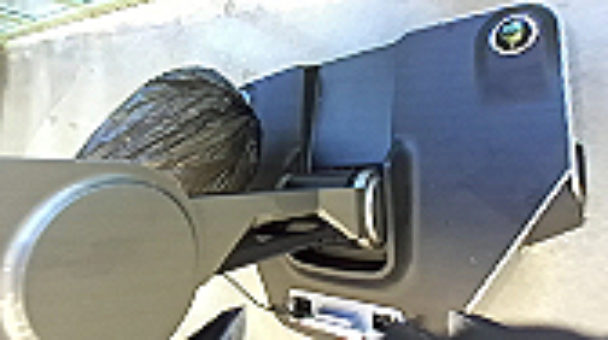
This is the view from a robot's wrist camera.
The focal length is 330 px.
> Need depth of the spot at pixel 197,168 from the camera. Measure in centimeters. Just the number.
47.1
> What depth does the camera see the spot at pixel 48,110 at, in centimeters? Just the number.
232.2
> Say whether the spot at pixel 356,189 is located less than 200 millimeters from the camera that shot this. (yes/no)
No.
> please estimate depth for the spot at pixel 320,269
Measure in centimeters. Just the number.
58.4
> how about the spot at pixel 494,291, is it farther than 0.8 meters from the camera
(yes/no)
No.
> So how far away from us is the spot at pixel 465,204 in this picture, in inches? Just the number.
18.6
